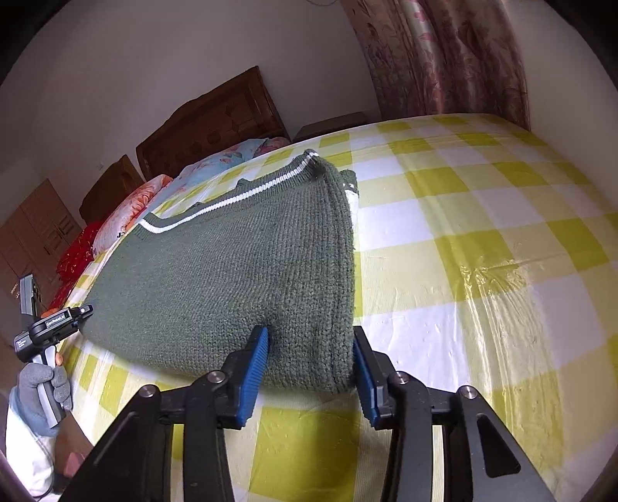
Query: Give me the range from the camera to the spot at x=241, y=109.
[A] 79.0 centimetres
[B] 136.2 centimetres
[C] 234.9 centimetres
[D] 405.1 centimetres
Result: B
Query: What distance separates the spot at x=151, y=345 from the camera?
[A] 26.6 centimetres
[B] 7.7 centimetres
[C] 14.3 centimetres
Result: C
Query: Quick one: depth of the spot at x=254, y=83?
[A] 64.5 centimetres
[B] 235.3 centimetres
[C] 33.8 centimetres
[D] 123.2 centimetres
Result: D
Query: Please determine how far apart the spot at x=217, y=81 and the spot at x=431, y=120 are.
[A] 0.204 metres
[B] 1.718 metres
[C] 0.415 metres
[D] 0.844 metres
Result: B
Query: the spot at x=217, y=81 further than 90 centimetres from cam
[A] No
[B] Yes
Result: B
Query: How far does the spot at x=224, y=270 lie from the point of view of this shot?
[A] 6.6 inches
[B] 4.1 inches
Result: A
